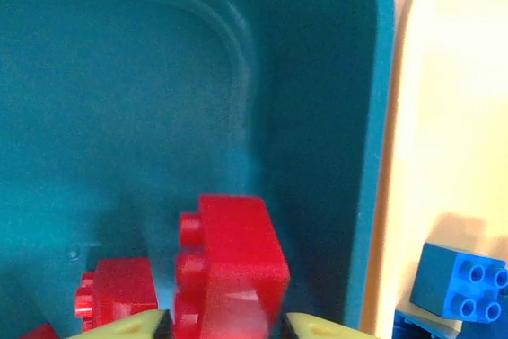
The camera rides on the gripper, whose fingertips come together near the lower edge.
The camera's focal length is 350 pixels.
How should I move, left or right, to get my gripper in line with the dark teal tub at pixel (77,116)? Answer: left
In camera terms, does the TCP go up or down to point at the red brick at pixel (234,260)? Answer: up
Up or down in the image to point at the dark teal tub at pixel (77,116)? Answer: up
